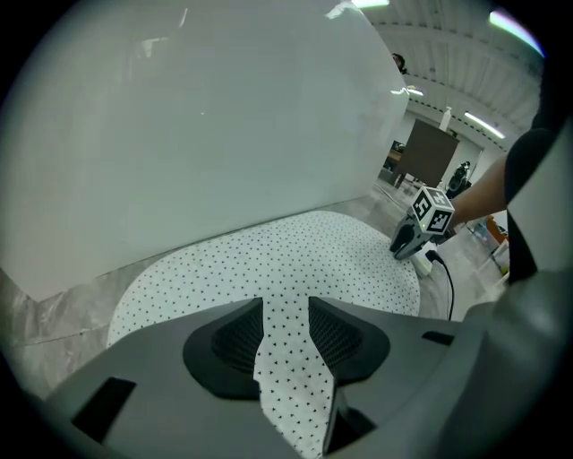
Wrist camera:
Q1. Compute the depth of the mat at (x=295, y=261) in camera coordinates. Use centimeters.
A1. Around 27.0 cm.

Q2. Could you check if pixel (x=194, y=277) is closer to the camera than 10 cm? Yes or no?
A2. No

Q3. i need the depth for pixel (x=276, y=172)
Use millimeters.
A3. Roughly 261 mm.

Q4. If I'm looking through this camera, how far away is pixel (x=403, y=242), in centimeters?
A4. 32.7 cm or so.

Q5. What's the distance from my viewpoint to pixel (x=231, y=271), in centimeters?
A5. The camera is 22.9 cm from pixel (x=231, y=271).

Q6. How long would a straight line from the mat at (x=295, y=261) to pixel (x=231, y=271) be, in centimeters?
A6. I get 12.5 cm.

